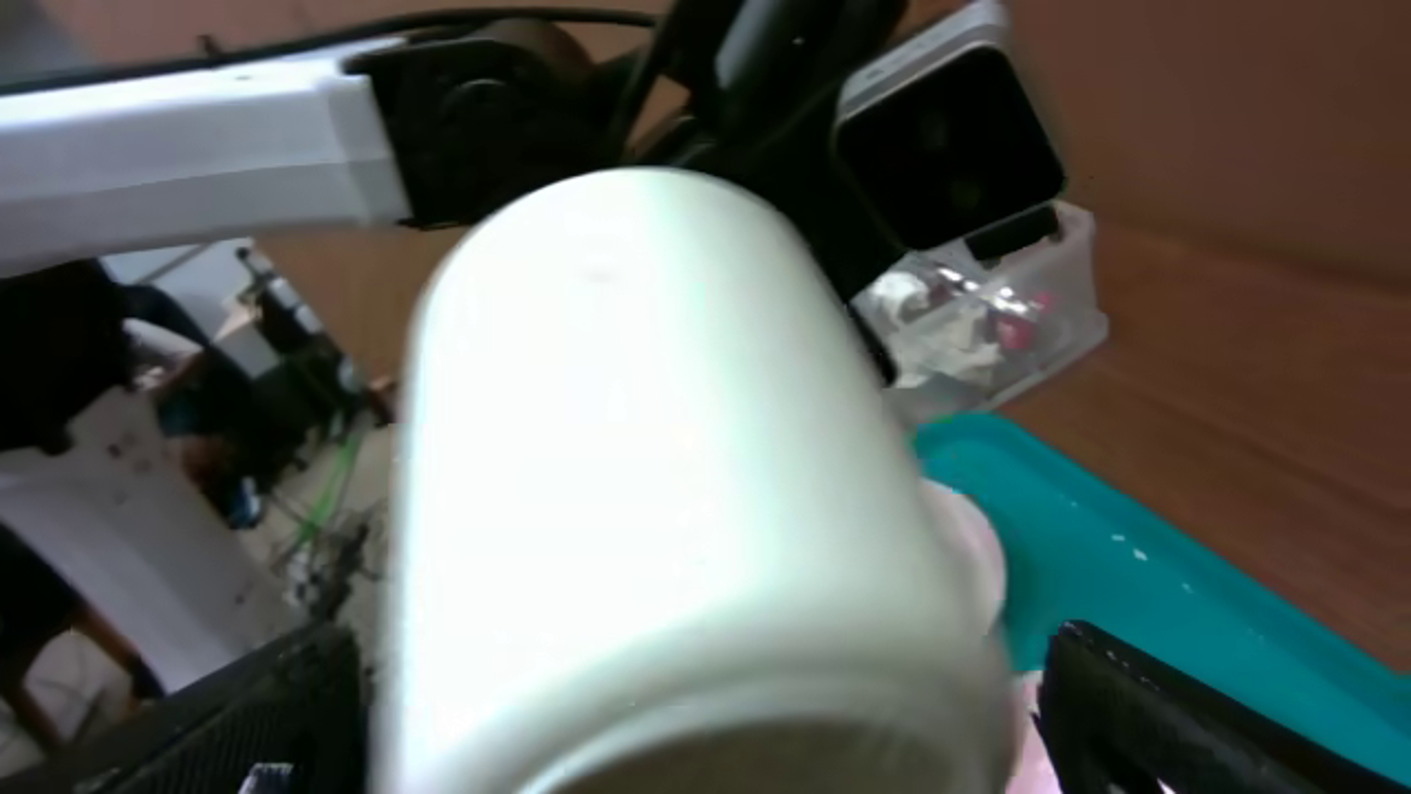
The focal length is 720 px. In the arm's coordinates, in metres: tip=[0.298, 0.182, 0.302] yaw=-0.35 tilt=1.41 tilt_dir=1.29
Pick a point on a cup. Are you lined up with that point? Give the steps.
Cup: at (660, 442)
Where the gripper would land, going straight down: (697, 656)
Error right in the image ≈ 0.012 m (measured in the arm's xy plane; from this camera angle, the point appears left of the landing spot)
Error up in the image ≈ -0.004 m
Image right, in the arm's axes = (cos(yaw), sin(yaw)) = (cos(-0.35), sin(-0.35)) = (0.939, -0.343)
Image up, in the arm's axes = (-sin(yaw), cos(yaw)) = (0.343, 0.939)
Move = error right · image right + error up · image up = 0.012 · (0.939, -0.343) + (-0.004) · (0.343, 0.939) = (0.010, -0.008) m
Goal = tip + move = (0.298, 0.182) + (0.010, -0.008) = (0.308, 0.174) m
Distance to move = √(0.010² + (-0.008)²) = 0.013 m
Lined up (within 0.02 m)? 0.013 < 0.02, so yes
